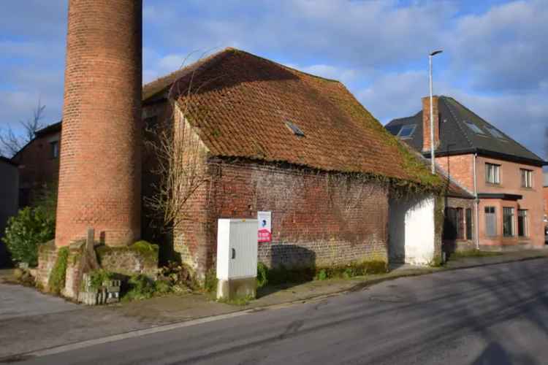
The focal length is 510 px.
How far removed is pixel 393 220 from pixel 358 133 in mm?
4653

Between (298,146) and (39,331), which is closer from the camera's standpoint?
(39,331)

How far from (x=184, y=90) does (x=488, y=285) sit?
10.6 meters

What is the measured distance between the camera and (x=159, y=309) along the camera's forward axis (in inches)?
420

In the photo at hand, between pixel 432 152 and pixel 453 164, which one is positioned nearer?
pixel 432 152

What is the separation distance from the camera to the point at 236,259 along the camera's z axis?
38.5 feet

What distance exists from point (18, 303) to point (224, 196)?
540 centimetres

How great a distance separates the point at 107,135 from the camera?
12.6 meters

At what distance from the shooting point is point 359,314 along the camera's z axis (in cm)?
1025

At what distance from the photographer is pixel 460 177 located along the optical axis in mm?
30875

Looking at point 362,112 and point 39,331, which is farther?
point 362,112

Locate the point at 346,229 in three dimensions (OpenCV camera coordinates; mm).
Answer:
(2460, 1595, 17094)

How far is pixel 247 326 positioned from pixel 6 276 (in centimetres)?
1026

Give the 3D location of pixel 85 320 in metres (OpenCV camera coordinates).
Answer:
(-3.60, 2.62, 9.62)

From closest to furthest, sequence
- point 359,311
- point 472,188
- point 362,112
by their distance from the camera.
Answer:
1. point 359,311
2. point 362,112
3. point 472,188

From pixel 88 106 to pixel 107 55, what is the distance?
1.40m

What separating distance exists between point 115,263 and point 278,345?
19.3 ft

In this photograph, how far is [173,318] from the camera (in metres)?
9.82

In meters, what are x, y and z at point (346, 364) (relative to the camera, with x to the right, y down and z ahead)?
(0.94, 2.35, 6.51)

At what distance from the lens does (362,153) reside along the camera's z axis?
18828mm

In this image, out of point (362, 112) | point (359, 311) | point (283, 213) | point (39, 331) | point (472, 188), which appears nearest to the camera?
point (39, 331)

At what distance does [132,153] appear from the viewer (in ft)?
42.6

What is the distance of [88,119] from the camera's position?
41.1 ft
